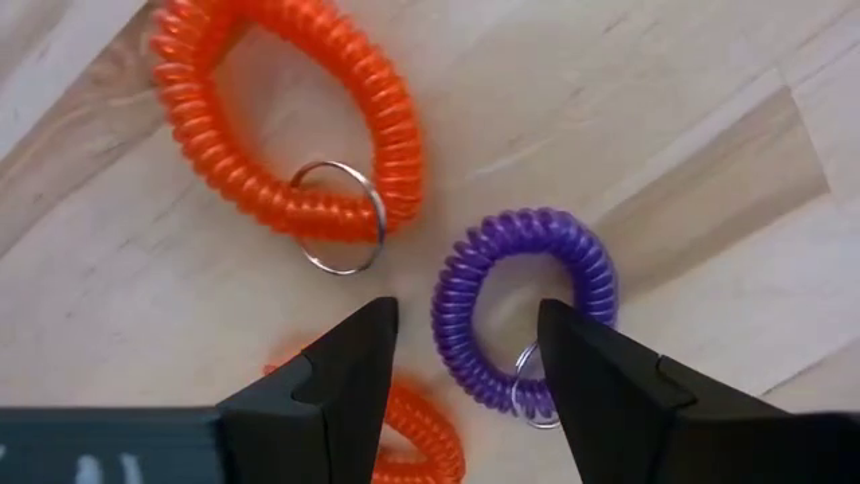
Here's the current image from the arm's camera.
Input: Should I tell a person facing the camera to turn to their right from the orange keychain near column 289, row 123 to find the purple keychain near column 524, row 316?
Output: no
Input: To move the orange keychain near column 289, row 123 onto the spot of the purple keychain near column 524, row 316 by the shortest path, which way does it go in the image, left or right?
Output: right
